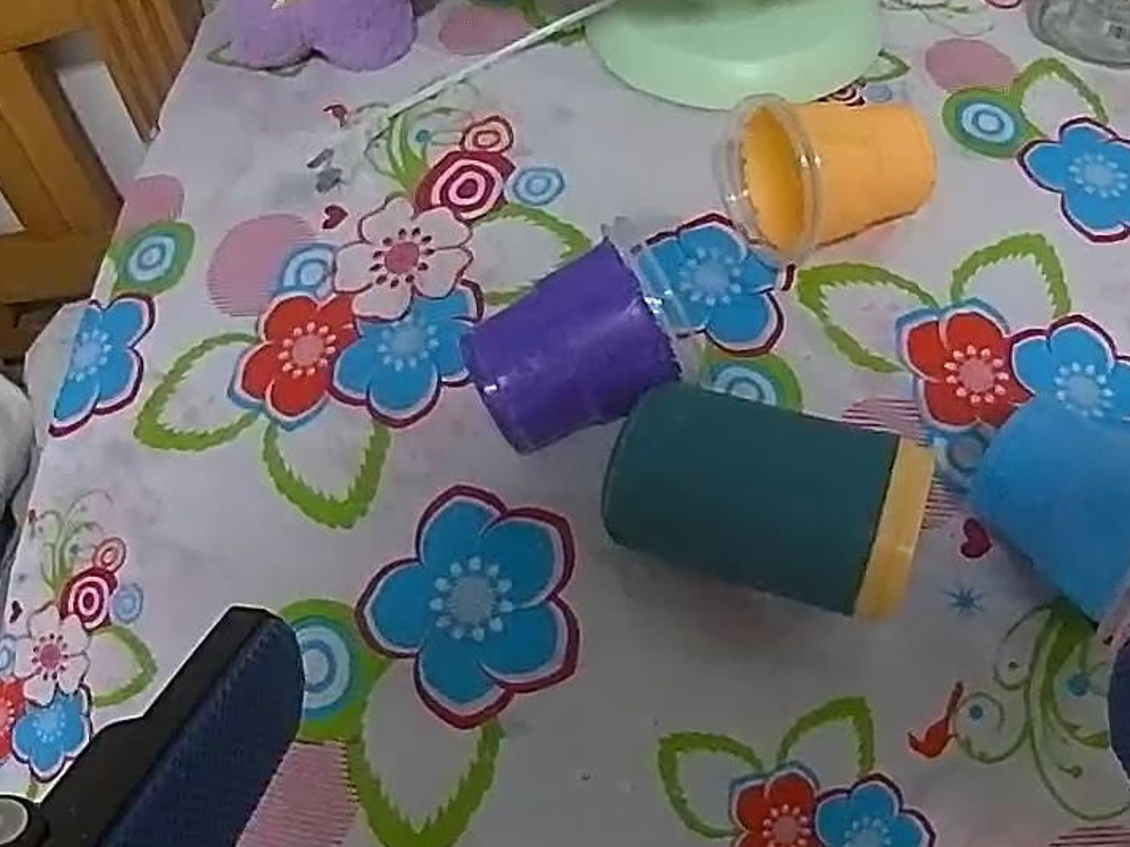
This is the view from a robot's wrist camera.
If the purple cup at pixel (572, 366) stays put and the orange cup at pixel (835, 170) is nudged so they separate, which way is the orange cup at pixel (835, 170) nudged, right or left, as the camera sees it?
A) left B) right
B
Sliding the orange cup at pixel (835, 170) away from the purple cup at pixel (572, 366)? Push it right or left, as the camera sees it?
A) right B) left
A
If the camera were level and pointing due north, would the blue cup at pixel (1089, 501) be toward the west or east?
A) east B) west
A
Pulling the blue cup at pixel (1089, 501) toward the side edge of the photo it's farthest from: left or right?
A) left B) right
A
